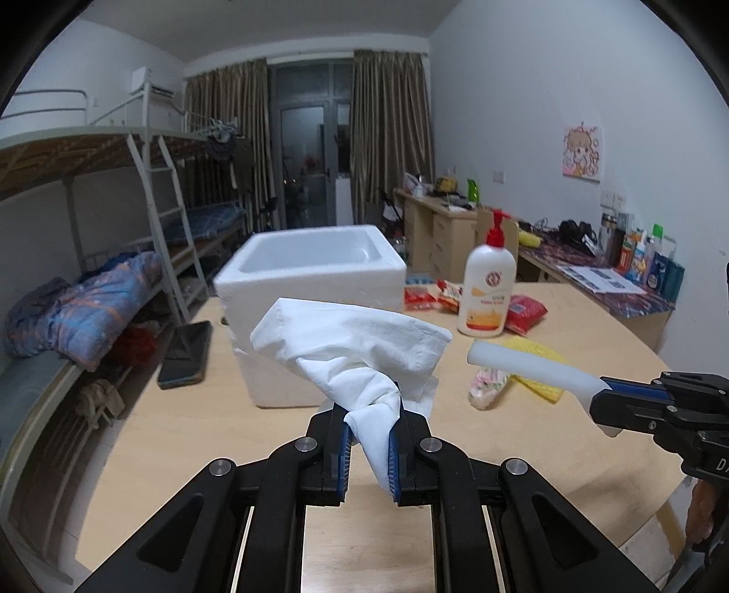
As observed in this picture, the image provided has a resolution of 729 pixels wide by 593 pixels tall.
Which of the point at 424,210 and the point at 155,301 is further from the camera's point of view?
the point at 424,210

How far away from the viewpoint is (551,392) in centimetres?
29.0

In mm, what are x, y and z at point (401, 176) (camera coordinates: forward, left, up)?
(3309, -458, 1835)

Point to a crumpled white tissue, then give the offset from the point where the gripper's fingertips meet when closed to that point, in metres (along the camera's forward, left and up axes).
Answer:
(350,346), offset (-0.026, 0.006, 0.024)

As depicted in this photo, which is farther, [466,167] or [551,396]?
[466,167]

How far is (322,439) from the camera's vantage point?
3.36 inches

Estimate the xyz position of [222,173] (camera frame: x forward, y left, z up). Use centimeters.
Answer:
(300.5, 190.2, 190.2)

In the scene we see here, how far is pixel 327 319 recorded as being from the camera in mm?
111

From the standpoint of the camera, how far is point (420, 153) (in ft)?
10.314

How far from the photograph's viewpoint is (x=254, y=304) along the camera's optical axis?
0.235m

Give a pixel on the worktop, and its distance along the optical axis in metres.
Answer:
[182, 437], 0.251 metres

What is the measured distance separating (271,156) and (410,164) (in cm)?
181.8

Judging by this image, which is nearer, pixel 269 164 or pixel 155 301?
pixel 155 301

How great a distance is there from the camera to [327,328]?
0.356ft

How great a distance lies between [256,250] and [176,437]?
9.75 inches

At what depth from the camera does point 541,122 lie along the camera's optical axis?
46.33 inches

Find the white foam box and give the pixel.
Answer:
[314,269]

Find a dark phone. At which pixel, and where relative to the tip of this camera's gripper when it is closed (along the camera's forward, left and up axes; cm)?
(187, 355), offset (23.9, 27.6, -2.3)

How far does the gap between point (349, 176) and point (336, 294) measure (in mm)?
3643

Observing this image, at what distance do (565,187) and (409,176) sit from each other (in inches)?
74.21

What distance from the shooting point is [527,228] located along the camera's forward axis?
4.085 ft
